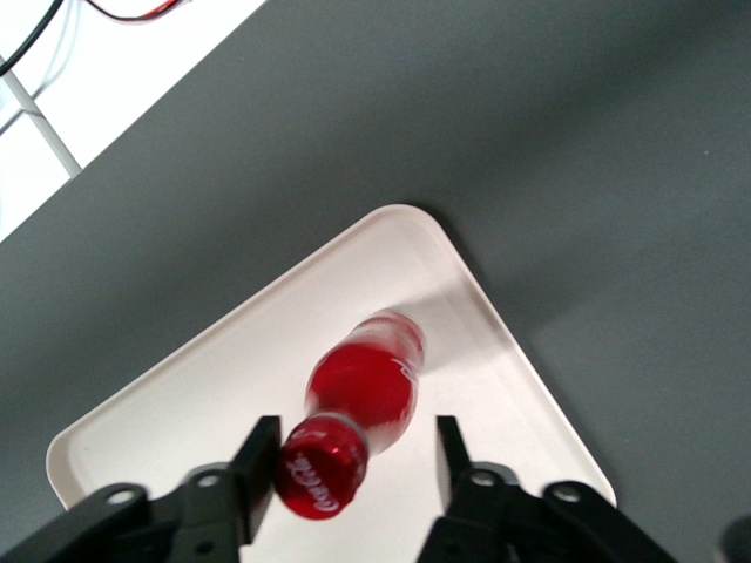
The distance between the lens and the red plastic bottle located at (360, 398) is 169 millimeters.
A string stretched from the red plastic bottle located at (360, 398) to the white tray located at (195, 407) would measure 222 millimeters.
